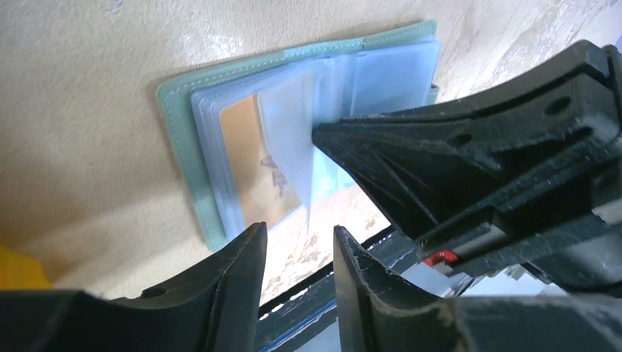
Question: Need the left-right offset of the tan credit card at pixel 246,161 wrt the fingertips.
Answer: left: 0.028 m

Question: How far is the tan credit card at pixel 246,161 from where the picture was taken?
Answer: 0.162 m

